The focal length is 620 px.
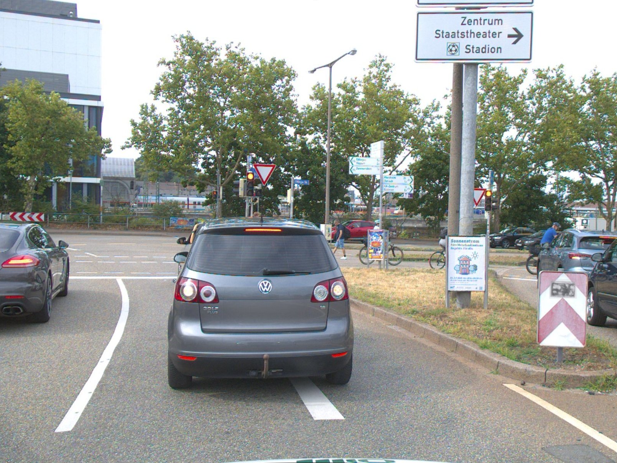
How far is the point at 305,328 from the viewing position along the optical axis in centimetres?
541

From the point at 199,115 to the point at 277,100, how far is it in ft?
17.3

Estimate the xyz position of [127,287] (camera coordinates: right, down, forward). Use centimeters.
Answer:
(-403, 118, 1387)

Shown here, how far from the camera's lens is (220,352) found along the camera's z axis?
5.25 metres

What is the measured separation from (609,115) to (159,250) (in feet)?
141

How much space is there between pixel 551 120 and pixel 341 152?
1695 cm

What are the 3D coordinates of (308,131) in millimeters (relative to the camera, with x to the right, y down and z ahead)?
(-19, -6993, 45765)

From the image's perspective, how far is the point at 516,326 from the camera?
8.24 m

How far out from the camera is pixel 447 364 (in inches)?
269

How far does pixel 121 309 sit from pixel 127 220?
33926 millimetres

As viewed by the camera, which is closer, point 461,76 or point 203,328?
point 203,328

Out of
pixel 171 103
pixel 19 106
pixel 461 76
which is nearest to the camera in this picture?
pixel 461 76

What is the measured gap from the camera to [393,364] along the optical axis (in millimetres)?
6812

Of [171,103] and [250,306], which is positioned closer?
[250,306]

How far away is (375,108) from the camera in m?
43.6

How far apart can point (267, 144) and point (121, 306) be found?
31.9m

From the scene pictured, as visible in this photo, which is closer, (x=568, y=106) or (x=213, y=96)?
(x=213, y=96)

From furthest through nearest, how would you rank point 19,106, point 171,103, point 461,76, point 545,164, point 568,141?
point 545,164 > point 568,141 > point 171,103 > point 19,106 > point 461,76

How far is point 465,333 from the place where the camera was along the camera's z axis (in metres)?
7.85

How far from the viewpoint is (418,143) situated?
4635cm

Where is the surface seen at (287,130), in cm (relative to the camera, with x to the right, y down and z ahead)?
(-155, -701, 4562)

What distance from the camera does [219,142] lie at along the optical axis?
41819mm

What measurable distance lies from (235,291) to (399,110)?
1599 inches
